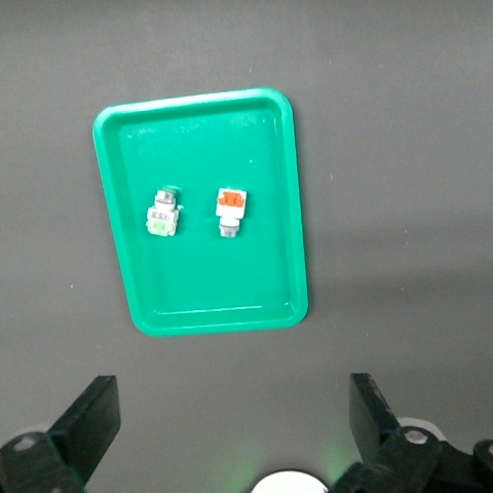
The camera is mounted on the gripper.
[request] would 20 centimeters of forward travel leave the gripper short of the green tray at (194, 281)
[reply] Yes
[request] Check whether the green tray lies right of the TCP.
[reply] No
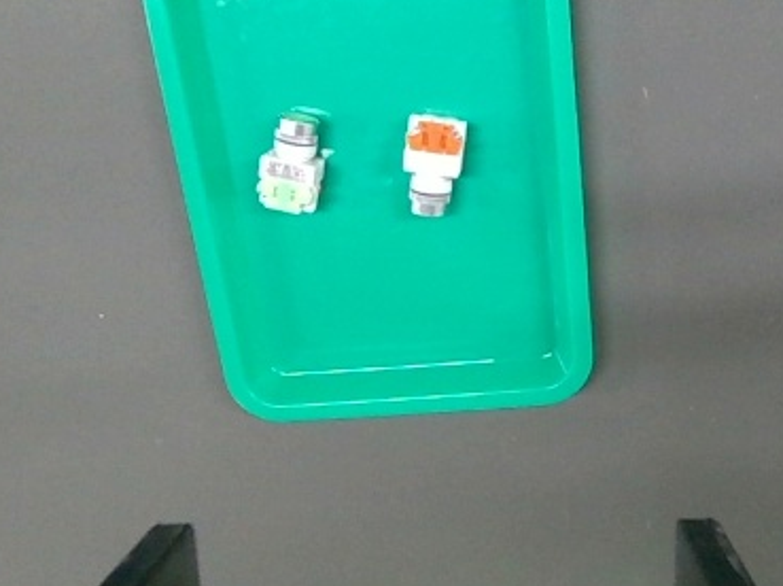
[request] would 30 centimeters of forward travel leave the gripper short of the green tray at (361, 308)
[reply] Yes
[request] Check whether the green tray lies right of the TCP.
[reply] No
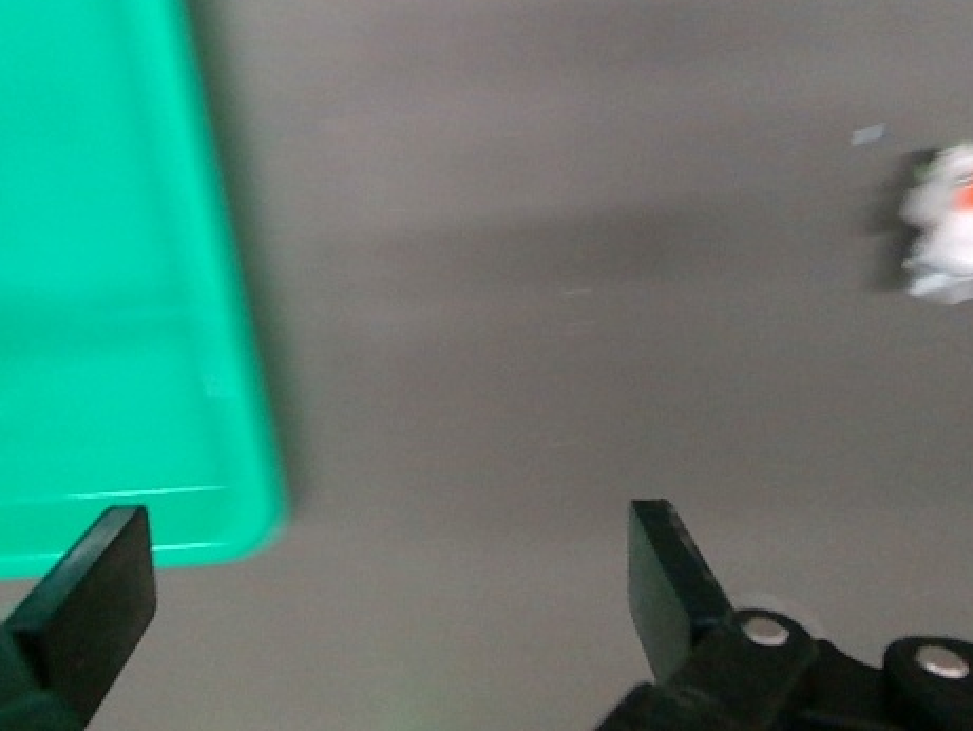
[request] would 12 centimeters of forward travel leave the gripper short of the green tray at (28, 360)
[reply] Yes
[request] Check whether the green tray lies right of the TCP.
[reply] No
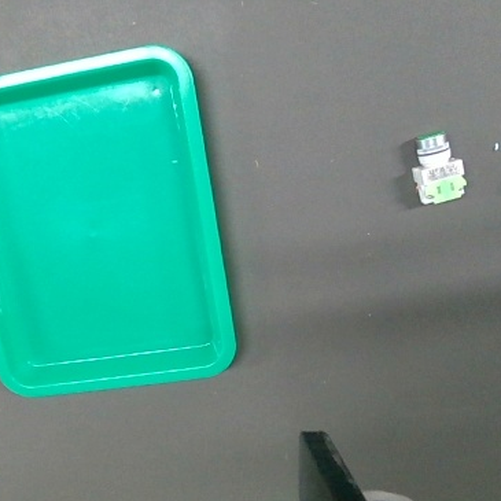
[request] would 28 centimeters of forward travel leave the gripper short of the green tray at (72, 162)
[reply] Yes
[request] Check whether the green tray lies right of the TCP.
[reply] No
